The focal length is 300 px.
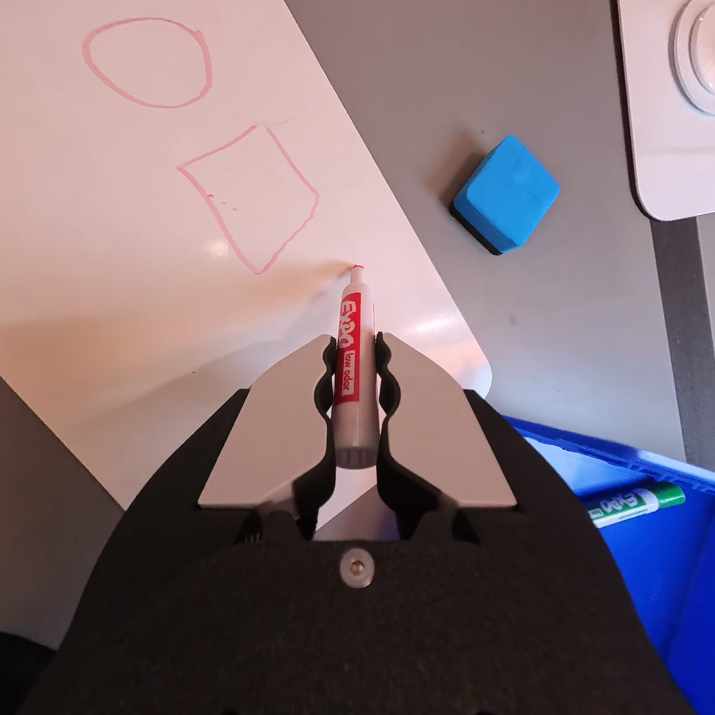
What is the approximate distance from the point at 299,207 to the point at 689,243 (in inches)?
12.26

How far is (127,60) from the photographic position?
0.153m

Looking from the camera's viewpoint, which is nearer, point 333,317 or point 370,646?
point 370,646

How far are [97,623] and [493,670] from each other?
0.059m

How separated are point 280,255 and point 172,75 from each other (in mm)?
104

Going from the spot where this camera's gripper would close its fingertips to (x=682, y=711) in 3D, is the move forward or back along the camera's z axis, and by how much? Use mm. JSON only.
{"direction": "back", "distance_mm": 105}

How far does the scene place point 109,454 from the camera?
16.3 cm

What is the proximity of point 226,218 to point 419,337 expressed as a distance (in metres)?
0.135

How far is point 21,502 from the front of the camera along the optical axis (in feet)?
0.513

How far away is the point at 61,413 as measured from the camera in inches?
6.19

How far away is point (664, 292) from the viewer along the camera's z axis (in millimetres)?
241

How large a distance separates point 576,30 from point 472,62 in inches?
3.41

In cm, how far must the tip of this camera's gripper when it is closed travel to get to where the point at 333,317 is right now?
4.6

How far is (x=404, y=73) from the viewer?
185 millimetres

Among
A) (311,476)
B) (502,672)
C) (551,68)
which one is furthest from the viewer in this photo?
(551,68)

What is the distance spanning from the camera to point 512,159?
182mm

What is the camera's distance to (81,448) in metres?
0.161

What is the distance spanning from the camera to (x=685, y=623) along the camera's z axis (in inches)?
10.41

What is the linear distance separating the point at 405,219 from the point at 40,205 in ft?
0.634

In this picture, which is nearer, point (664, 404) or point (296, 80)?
point (296, 80)

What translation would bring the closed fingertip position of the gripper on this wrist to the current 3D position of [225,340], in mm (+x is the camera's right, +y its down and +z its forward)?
(-76, -1, 28)

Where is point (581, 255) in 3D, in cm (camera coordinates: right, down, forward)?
(16.6, -7.6, 22.2)

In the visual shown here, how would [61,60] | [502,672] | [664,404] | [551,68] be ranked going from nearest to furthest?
[502,672], [61,60], [551,68], [664,404]

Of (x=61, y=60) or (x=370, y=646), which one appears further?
(x=61, y=60)

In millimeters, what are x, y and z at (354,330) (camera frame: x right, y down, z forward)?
(-1, -12, 132)

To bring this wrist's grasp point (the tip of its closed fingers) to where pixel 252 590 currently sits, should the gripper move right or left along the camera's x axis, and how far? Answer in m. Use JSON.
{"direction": "left", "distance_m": 0.016}

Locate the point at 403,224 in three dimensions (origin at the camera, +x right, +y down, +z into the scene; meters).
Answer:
(0.030, -0.085, 0.191)
